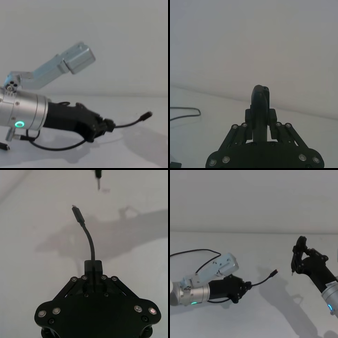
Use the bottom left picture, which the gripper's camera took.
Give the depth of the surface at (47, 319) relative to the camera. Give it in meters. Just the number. 0.097
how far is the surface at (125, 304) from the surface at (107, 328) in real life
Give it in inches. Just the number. 1.0
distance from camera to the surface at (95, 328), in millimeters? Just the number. 90
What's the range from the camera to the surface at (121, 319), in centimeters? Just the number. 9.5
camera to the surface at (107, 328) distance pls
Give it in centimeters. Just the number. 9.0
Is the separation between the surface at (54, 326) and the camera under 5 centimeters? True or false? false
